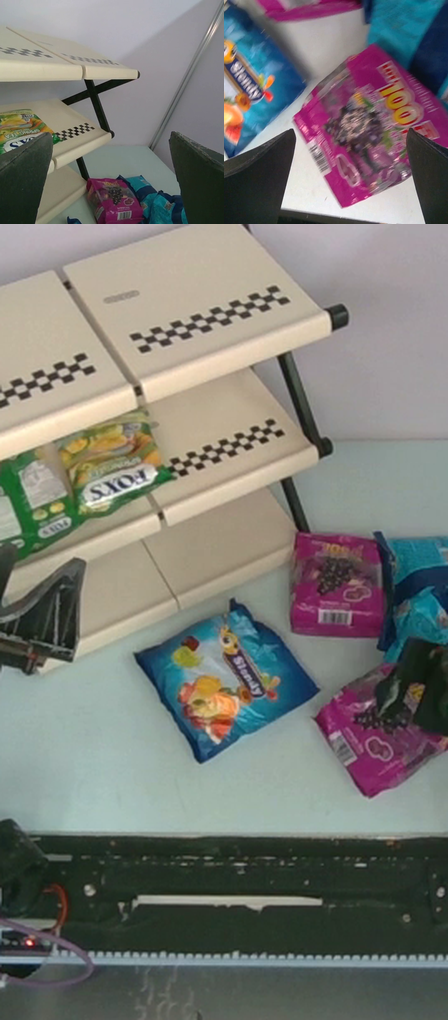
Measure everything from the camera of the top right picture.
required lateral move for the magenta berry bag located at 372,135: right
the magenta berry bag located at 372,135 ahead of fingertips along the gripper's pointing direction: 3 cm
